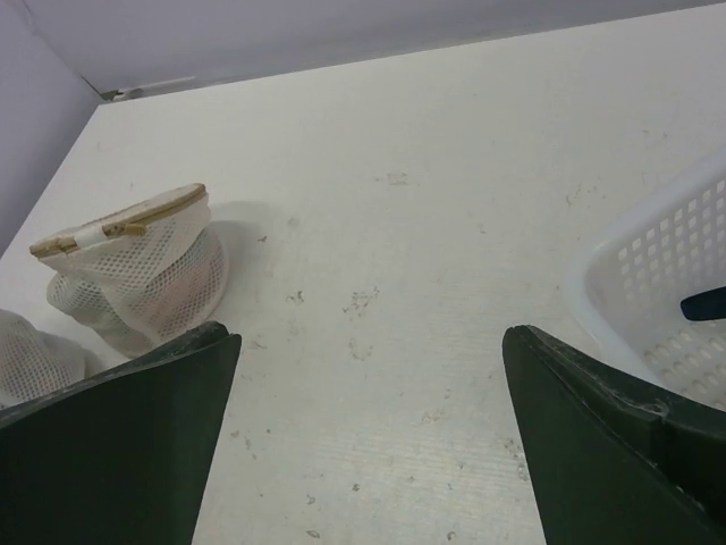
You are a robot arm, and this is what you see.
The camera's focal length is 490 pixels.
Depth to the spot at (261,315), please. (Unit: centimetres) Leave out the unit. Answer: 48.9
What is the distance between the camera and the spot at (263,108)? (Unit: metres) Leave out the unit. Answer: 0.672
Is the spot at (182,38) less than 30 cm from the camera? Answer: no
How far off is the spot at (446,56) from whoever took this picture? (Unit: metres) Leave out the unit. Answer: 0.590
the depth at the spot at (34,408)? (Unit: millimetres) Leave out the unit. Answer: 82
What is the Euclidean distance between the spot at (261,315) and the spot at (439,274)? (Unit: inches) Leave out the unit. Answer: 7.1
